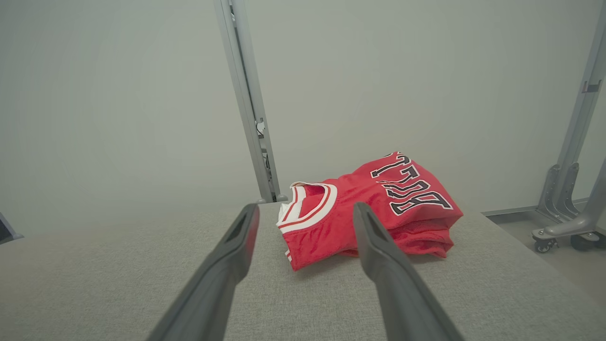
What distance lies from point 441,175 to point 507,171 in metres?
0.237

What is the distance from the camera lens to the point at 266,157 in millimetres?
759

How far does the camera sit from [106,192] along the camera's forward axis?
2.536 ft

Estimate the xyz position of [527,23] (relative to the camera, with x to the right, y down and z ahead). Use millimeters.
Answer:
(619, -402, 609)

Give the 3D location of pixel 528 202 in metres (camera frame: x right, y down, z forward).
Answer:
(0.840, 0.126, 0.845)

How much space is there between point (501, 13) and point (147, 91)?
100.3 cm

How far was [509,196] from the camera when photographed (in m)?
0.829

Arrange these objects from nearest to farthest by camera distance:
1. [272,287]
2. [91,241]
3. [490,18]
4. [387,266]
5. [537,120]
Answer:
[387,266]
[272,287]
[91,241]
[490,18]
[537,120]

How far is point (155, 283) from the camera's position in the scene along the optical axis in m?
0.299

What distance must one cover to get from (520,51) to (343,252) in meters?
0.795

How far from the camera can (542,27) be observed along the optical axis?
61.2 centimetres

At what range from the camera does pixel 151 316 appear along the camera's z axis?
0.254m

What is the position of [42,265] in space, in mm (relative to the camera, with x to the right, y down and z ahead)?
(-457, 170, 385)

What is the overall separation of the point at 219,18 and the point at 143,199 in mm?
621

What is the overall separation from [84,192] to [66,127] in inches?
8.79

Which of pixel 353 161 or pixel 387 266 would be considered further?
pixel 353 161

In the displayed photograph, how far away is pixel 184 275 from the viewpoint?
304 millimetres

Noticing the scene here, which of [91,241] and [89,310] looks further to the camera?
[91,241]

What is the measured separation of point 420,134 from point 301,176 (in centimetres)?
40.0

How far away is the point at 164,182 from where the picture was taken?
76.6 cm

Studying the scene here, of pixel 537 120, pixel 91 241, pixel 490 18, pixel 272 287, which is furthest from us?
pixel 537 120

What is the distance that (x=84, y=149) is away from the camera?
715 millimetres
